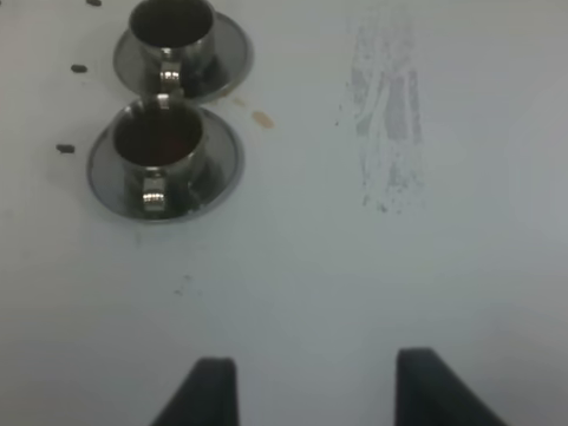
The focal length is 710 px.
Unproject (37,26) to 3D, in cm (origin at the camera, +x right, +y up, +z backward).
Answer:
(-17.5, 13.2, -50.6)

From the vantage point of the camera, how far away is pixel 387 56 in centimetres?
48.6

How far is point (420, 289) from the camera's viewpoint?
0.39m

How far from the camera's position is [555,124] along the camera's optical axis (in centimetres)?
44.8

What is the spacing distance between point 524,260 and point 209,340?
0.584 feet

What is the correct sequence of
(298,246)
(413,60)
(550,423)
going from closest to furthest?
(550,423) → (298,246) → (413,60)

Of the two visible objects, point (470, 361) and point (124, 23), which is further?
point (124, 23)

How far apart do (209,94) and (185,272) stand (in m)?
0.13

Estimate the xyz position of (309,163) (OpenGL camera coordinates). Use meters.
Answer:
(0.016, 0.031, -0.439)

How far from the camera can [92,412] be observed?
354 millimetres

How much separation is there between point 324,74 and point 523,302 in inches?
7.85

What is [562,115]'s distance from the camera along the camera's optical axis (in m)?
0.45

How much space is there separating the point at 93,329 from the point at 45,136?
143mm

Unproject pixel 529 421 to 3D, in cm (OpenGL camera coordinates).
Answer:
(11.8, -10.0, -34.5)

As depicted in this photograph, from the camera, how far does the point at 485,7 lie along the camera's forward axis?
0.51 m

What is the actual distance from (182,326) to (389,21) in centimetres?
26.6

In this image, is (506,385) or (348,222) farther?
(348,222)

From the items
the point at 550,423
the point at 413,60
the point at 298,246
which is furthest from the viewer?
the point at 413,60

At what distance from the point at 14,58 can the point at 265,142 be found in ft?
0.61

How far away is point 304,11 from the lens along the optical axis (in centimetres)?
51.5

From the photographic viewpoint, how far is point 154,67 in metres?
0.46

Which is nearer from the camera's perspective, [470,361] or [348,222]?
[470,361]

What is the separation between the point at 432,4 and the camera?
0.51 m
